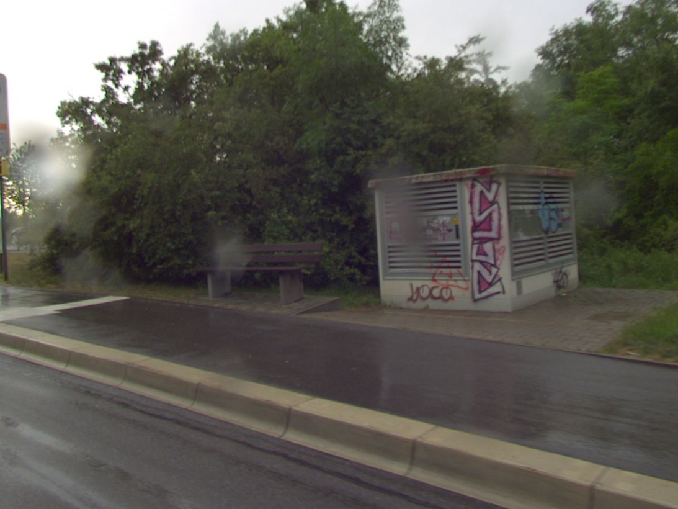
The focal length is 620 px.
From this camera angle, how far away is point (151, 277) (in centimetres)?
1126

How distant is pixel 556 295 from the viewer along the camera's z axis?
9.13 m

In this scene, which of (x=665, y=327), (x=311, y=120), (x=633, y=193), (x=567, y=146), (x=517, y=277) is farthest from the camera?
(x=567, y=146)

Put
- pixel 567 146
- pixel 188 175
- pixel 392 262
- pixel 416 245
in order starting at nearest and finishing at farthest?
pixel 416 245
pixel 188 175
pixel 392 262
pixel 567 146

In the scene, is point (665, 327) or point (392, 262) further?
point (392, 262)

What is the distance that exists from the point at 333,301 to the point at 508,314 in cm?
224

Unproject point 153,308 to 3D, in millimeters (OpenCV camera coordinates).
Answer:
(-3311, 939, 10864)

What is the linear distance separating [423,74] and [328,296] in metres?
5.12

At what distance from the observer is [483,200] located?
8.35m

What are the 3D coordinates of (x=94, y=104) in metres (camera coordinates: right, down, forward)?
(-5.36, -3.18, 13.00)

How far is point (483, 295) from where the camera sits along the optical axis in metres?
8.41

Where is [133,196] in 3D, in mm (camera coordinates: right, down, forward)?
(-4000, -1086, 11698)

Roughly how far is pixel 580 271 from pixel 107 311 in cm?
807

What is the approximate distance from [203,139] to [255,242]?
1992 millimetres

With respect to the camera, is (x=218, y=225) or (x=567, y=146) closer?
(x=218, y=225)

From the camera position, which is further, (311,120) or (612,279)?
(311,120)

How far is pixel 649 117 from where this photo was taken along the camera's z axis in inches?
921

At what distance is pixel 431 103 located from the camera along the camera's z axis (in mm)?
12550

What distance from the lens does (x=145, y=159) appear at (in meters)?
10.2

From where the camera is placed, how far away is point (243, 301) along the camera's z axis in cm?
858

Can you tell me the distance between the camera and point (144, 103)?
14.5 meters

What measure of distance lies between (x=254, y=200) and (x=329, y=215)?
1928 mm

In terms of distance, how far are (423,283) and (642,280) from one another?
3794 mm
